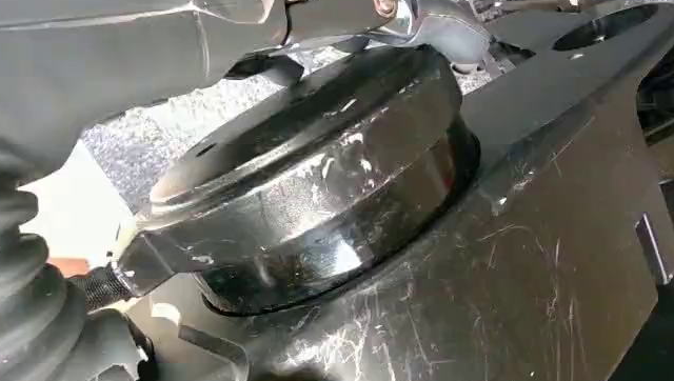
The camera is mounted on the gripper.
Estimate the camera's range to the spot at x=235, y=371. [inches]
6.2 in.
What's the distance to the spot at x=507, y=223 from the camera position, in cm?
17.6 cm.
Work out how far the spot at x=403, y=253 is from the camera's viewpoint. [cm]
15.9 cm.
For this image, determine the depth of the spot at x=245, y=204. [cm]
14.7 cm.
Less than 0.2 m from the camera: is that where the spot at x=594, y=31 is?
No.
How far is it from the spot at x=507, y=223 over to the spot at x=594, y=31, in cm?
23.5 cm.
